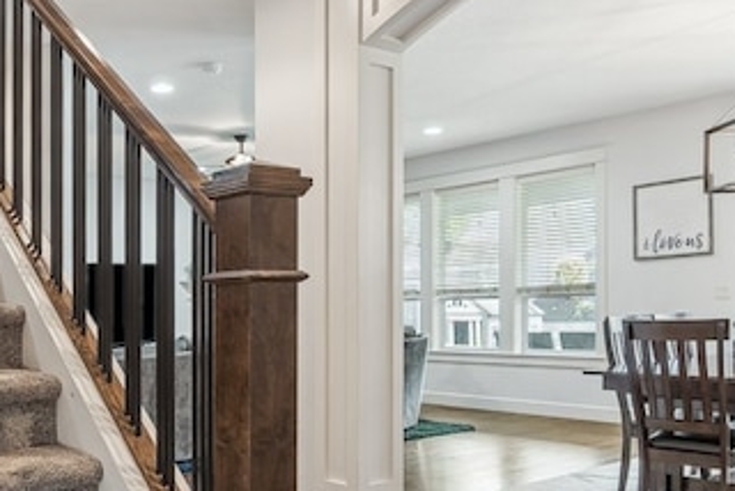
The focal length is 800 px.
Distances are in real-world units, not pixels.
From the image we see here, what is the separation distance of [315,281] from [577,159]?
15.9 feet

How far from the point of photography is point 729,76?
20.9 ft

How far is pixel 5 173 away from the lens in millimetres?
2496

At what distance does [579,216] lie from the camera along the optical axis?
7.83 metres

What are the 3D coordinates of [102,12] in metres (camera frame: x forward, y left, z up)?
(4.28, 1.43, 1.25)

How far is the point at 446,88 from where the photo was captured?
620cm

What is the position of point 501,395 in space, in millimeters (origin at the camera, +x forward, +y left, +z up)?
(8211, -1306, -1510)

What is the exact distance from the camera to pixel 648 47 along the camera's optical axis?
5481mm

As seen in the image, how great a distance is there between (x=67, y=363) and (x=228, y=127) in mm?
5769

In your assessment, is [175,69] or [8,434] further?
[175,69]

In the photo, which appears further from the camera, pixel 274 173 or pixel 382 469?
pixel 382 469

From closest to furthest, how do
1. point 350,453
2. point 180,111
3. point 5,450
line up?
point 5,450 → point 350,453 → point 180,111

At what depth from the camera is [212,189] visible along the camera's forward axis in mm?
1460

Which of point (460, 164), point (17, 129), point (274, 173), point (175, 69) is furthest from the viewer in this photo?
point (460, 164)

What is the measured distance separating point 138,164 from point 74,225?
39cm

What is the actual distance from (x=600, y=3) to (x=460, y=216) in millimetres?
4265

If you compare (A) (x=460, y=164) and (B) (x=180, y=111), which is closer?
(B) (x=180, y=111)

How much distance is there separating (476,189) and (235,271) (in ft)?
24.0

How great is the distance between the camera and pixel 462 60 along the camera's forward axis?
18.1ft

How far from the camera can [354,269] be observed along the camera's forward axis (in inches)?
129

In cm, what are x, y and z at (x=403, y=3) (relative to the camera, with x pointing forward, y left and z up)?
(319, -12, 90)

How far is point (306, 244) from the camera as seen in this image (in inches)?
138

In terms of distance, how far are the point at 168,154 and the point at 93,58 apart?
44 cm
